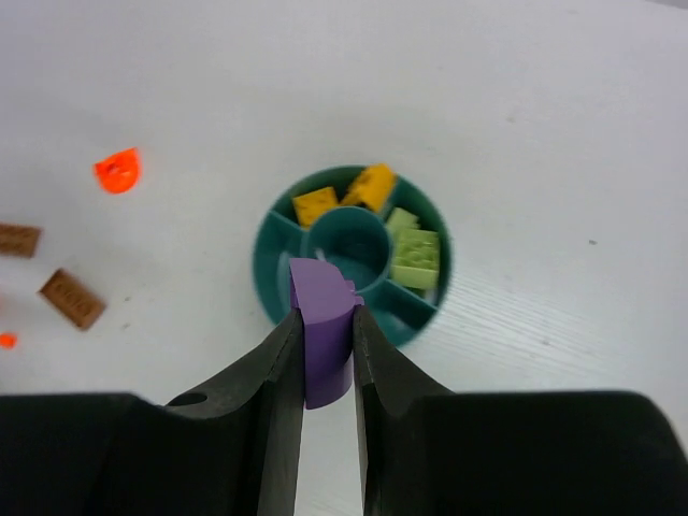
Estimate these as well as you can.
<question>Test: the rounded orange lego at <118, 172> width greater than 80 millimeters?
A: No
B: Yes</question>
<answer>A</answer>
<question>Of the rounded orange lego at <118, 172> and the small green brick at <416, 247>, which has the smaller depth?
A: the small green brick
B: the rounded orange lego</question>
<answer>A</answer>
